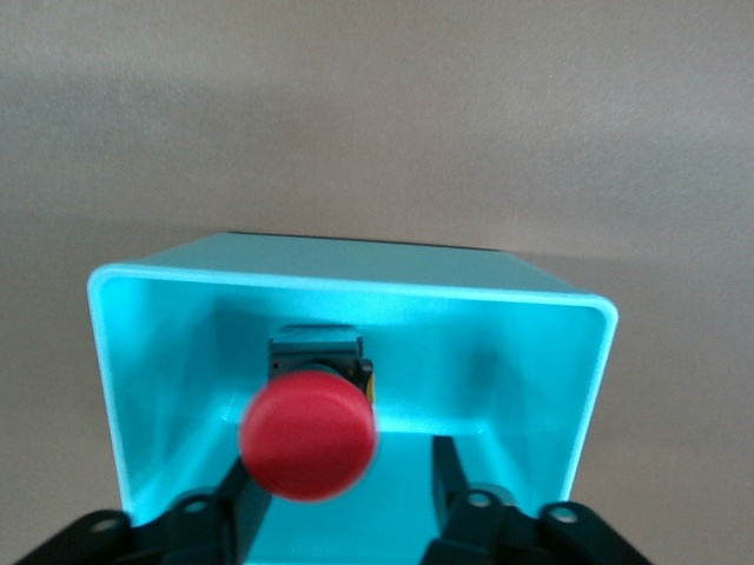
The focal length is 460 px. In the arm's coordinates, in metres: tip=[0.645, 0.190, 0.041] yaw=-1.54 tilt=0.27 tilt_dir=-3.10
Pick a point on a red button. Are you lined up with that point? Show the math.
Red button: at (308, 440)
Where the gripper would land: (352, 460)
Error right in the picture ≈ -0.011 m
Error up in the picture ≈ 0.022 m
Picture right, in the arm's axes = (cos(yaw), sin(yaw)) = (cos(-1.54), sin(-1.54)) = (0.031, -1.000)
Picture up, in the arm's axes = (-sin(yaw), cos(yaw)) = (1.000, 0.031)
Move = error right * picture right + error up * picture up = -0.011 * (0.031, -1.000) + 0.022 * (1.000, 0.031) = (0.022, 0.012) m
Goal = tip + move = (0.645, 0.190) + (0.022, 0.012) = (0.667, 0.202) m
Length of the move = sqrt(0.022^2 + 0.012^2) = 0.025 m
Lined up (within 0.02 m)? 0.025 >= 0.02, so no
